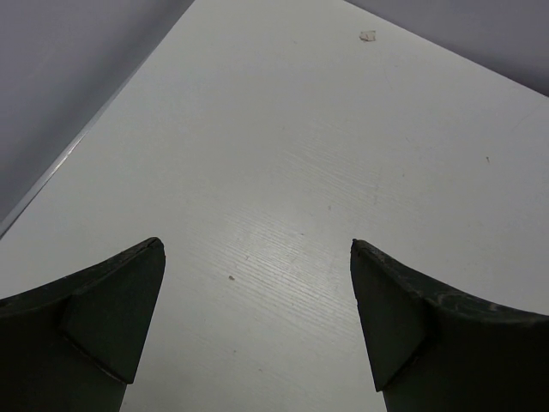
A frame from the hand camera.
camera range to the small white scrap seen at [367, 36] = 540 millimetres
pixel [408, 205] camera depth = 449 millimetres
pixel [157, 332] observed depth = 363 millimetres
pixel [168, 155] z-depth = 432 millimetres
